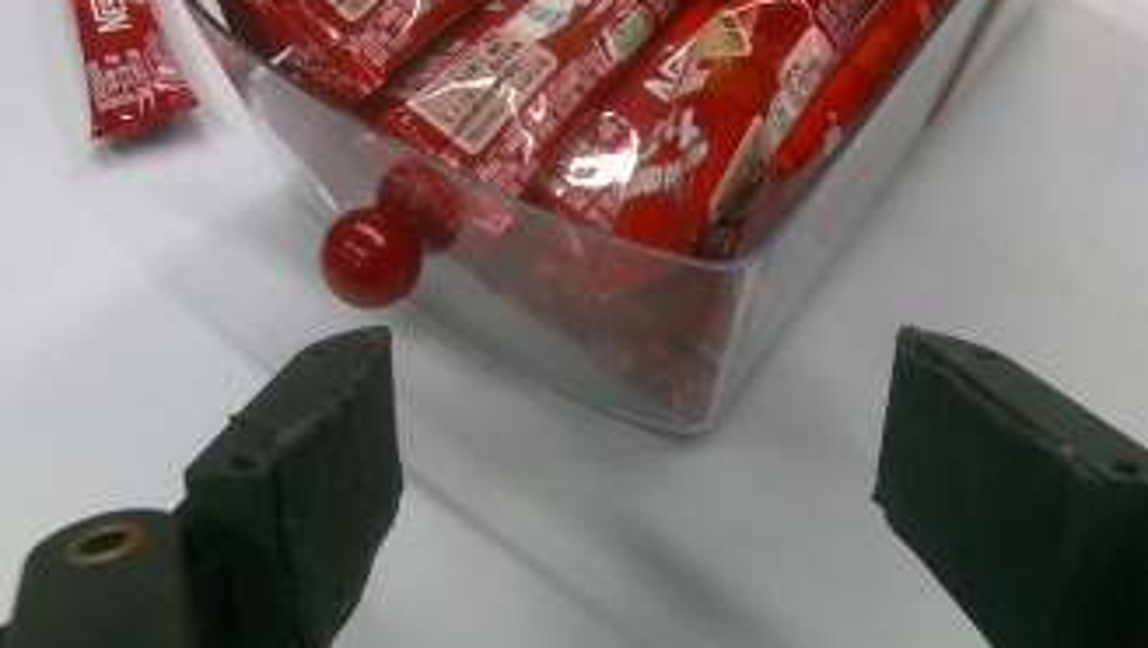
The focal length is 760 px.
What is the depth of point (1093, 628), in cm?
6.8
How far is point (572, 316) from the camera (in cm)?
12.4
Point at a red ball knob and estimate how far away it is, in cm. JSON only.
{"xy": [372, 253], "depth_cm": 12.8}
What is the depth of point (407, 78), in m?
0.151
